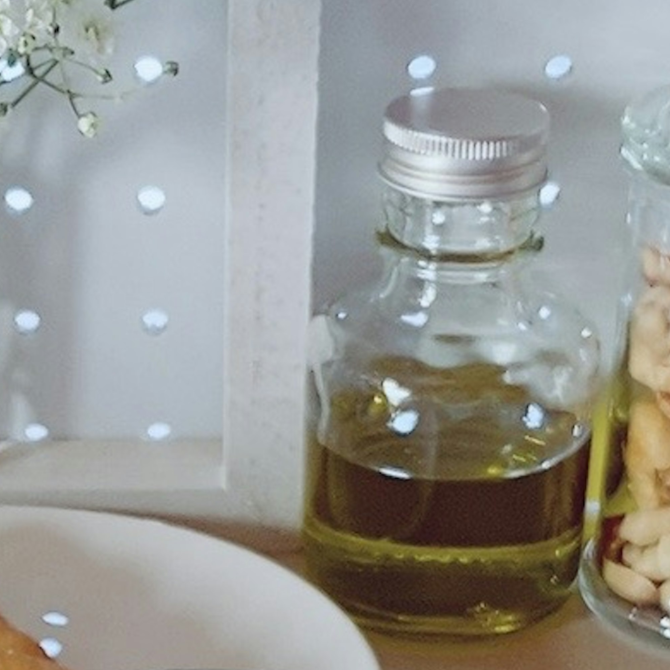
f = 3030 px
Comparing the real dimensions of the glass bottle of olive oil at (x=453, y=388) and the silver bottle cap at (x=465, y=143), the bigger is the glass bottle of olive oil.
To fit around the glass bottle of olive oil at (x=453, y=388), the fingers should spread 5.6 cm.
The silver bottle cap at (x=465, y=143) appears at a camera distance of 54.6 cm.
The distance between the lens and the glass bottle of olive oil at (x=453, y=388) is 59.4 cm.
